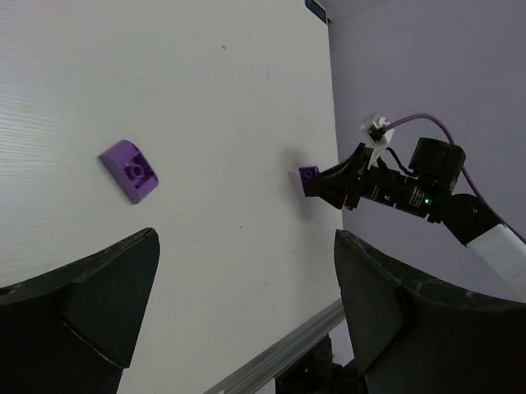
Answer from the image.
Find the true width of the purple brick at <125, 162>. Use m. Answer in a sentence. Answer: I'd estimate 0.037 metres.
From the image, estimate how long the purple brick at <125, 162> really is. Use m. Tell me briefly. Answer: Somewhere around 0.059 metres.
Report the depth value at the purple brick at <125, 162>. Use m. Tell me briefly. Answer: Roughly 0.326 metres.
